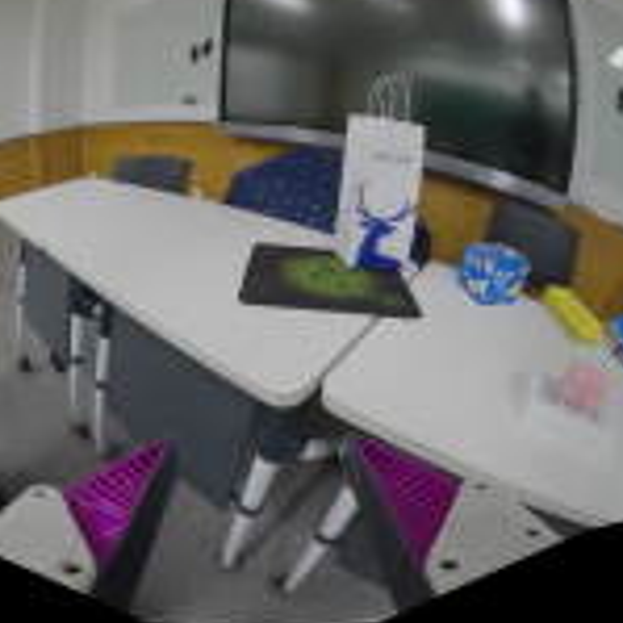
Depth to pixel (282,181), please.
It's roughly 135.4 cm from the lens.
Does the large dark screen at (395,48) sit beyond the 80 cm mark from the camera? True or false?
true
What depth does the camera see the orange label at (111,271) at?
There isn't an orange label in this view.
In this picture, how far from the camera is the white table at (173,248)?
It's 71.3 cm away.
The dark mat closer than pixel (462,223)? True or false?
true
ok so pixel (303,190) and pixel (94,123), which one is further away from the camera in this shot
Pixel (94,123).
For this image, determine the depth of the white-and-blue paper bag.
About 63.0 cm from the camera.
